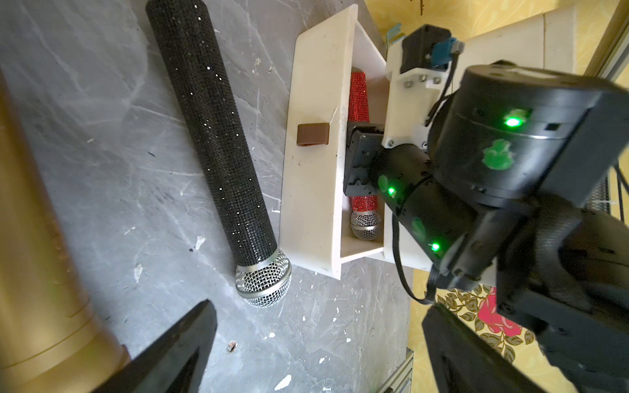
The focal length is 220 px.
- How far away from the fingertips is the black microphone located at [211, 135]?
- About 13.8 centimeters
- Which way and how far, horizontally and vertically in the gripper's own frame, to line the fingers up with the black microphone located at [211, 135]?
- Left 7.8 centimeters; up 4.8 centimeters
